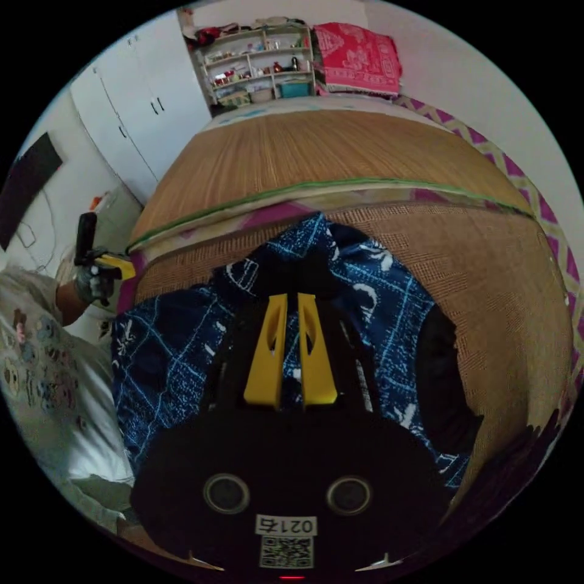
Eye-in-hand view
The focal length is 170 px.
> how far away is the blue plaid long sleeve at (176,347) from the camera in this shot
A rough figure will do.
0.25m
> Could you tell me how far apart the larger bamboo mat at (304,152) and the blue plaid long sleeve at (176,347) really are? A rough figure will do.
0.62m
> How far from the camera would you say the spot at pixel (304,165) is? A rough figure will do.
0.40m
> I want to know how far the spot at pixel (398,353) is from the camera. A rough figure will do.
0.21m
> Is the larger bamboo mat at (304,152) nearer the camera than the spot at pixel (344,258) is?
nope
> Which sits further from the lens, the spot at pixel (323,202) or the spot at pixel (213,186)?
the spot at pixel (213,186)
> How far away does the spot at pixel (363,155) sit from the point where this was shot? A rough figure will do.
0.40m
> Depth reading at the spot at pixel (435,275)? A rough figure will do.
0.25m
